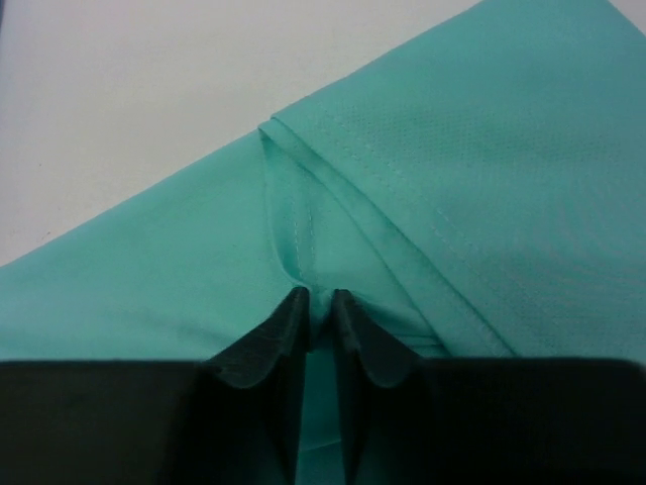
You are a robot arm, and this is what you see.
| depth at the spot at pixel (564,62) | 0.141 m |
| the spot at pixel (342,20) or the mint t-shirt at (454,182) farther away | The spot at pixel (342,20) |
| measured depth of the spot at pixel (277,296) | 0.159 m |
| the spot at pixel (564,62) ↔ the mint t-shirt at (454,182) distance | 0.059 m |
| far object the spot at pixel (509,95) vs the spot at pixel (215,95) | The spot at pixel (215,95) |
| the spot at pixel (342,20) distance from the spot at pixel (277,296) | 0.127 m |
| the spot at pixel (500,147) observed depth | 0.140 m |
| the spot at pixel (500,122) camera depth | 0.141 m |
